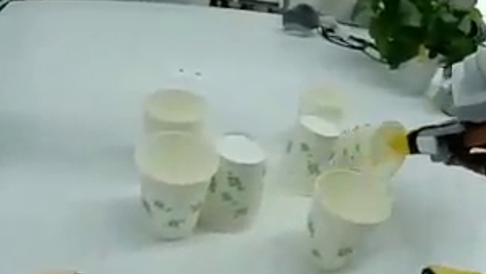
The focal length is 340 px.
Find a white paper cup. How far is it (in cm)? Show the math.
Pixel: (177, 164)
Edge pixels: (177, 133), (177, 237)
Span in the image = 237 - 133 = 104 px
True span ≈ 9.8 cm
Depth = focal length * true span / span in the image = 340 * 9.8 / 104 = 32.0 cm
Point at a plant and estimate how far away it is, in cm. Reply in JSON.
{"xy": [415, 20], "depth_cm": 74.3}
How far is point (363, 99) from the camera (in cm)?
73.9
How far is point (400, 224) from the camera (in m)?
0.396
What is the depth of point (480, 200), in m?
0.474
